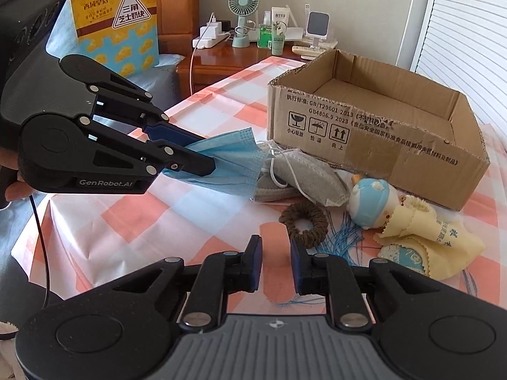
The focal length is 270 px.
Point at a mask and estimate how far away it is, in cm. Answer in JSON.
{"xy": [238, 157], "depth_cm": 20.4}
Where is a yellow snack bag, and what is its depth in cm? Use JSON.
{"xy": [116, 9], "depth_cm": 50.9}
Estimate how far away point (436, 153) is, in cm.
22.7
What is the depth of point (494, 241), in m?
0.224
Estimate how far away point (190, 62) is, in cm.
67.0
